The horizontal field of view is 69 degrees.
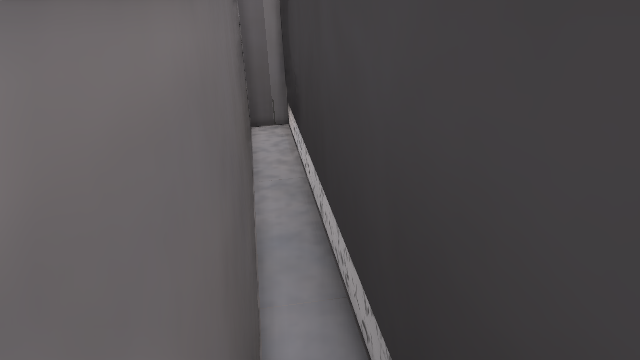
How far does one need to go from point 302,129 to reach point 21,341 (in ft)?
4.465

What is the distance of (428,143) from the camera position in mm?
366

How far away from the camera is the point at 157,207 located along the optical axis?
0.481ft

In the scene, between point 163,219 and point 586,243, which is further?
point 586,243

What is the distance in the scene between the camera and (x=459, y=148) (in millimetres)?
310

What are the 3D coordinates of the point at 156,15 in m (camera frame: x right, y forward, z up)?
(-0.062, 0.177, 0.063)

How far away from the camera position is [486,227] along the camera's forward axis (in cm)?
28.3

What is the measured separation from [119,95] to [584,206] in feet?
0.594

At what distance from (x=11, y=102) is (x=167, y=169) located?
0.103 m

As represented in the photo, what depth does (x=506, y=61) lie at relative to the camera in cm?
24.2

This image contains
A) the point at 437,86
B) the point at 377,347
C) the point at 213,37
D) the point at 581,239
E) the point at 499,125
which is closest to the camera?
the point at 581,239

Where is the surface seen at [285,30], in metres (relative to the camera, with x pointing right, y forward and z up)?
(-0.124, 1.675, 0.539)

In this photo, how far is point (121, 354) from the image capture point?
0.328 feet

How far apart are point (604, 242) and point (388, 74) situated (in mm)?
303

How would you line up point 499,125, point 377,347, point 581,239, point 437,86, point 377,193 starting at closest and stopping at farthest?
point 581,239 → point 499,125 → point 437,86 → point 377,193 → point 377,347

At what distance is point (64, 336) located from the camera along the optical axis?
7.4cm

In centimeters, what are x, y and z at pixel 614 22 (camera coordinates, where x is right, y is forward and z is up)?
(10.6, 16.8, 5.7)

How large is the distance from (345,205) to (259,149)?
949 millimetres

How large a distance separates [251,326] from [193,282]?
41.0 cm

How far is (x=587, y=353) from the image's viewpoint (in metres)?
0.201

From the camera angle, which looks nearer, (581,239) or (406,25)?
(581,239)

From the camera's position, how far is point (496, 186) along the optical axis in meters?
0.266
